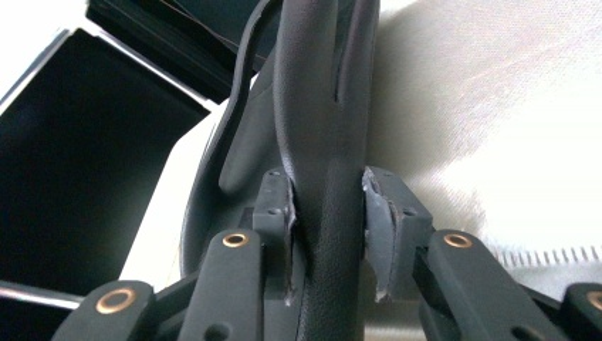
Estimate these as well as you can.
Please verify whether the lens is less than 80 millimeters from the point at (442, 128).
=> No.
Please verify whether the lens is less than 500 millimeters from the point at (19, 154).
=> No.
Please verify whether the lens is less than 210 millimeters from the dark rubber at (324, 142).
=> Yes.
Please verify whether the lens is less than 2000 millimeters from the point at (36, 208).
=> Yes.
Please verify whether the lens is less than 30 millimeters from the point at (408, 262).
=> No.
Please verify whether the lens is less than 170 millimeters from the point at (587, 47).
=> Yes.
